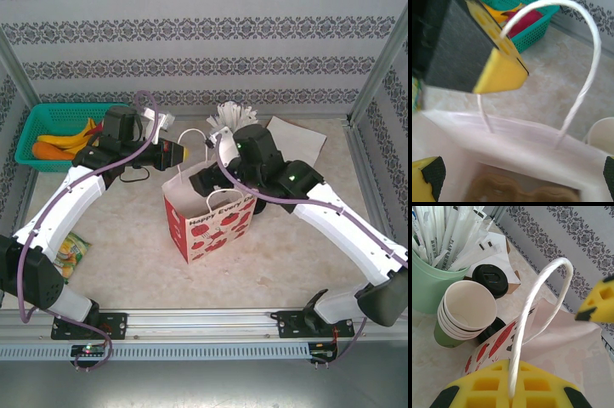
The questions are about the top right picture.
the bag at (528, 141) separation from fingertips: 9.7 cm
